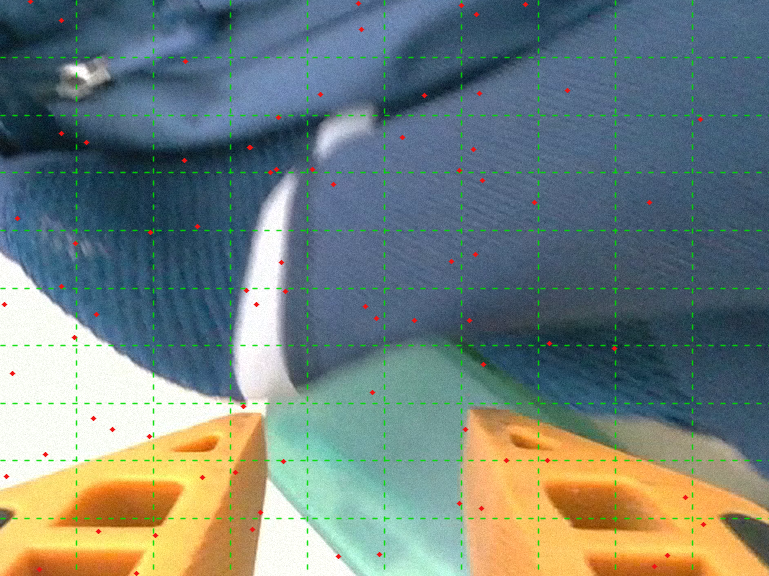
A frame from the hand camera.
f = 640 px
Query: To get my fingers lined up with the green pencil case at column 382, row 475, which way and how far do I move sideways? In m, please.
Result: right by 0.004
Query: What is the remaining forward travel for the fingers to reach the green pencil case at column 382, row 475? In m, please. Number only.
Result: 0.056
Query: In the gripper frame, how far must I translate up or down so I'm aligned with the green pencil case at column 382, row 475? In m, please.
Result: down by 0.073
